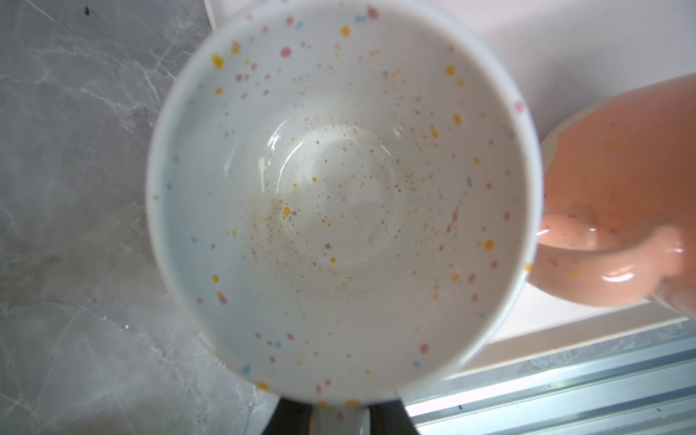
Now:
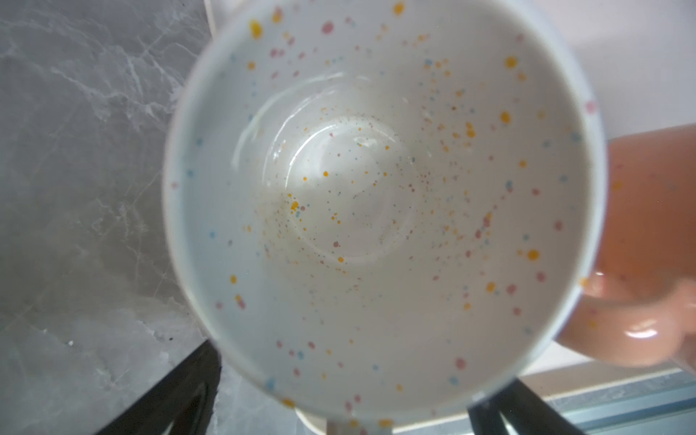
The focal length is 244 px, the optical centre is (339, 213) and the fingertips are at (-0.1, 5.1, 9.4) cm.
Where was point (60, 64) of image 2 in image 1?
[87, 84]
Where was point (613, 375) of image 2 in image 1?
[622, 326]
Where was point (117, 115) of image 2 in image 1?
[141, 125]
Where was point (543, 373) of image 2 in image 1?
[552, 329]
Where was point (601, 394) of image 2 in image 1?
[612, 346]
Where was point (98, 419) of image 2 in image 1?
[157, 389]
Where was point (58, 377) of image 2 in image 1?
[120, 355]
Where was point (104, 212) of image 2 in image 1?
[140, 212]
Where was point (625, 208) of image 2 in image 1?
[615, 166]
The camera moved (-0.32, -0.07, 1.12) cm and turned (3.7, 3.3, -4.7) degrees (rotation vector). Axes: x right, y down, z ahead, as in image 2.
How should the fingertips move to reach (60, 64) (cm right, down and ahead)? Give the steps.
In image 1: (87, 84)
Lens distortion: small
Without the rotation = (87, 84) rotated by (-3.7, -3.3, 4.7) degrees = (77, 75)
Parallax in x = 77 - 60 = 17 px
Pixels from centre = 77 - 339 = -262 px
Depth = (focal length * move right - pixels from centre * move ahead) / parallax = (244 * (-0.32) - (-262) * 1.12) / 17 = (-78.08 - (-293.44)) / 17 = 215.36 / 17 = 12.7 cm
Right of the camera ~ -14.5 cm
Down from the camera ~ -7.3 cm
Offset = (right, down, depth) - fingertips = (-14.5, -7.3, 12.7) - (-0.1, 5.1, 9.4) = (-14.4, -12.4, 3.3) cm
Is that point where the fingertips would close? no
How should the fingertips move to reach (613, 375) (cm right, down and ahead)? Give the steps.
In image 1: (622, 326)
Lens distortion: small
Without the rotation = (622, 326) rotated by (-3.7, -3.3, 4.7) degrees = (590, 360)
Parallax in x = 590 - 613 = -23 px
Pixels from centre = 590 - 339 = 251 px
Depth = (focal length * move right - pixels from centre * move ahead) / parallax = (244 * (-0.32) - 251 * 1.12) / (-23) = (-78.08 - 281.12) / (-23) = -359.2 / (-23) = 15.6 cm
Right of the camera ~ 17.6 cm
Down from the camera ~ 9.7 cm
Offset = (right, down, depth) - fingertips = (17.6, 9.7, 15.6) - (-0.1, 5.1, 9.4) = (17.7, 4.6, 6.2) cm
Is that point where the fingertips would close? no
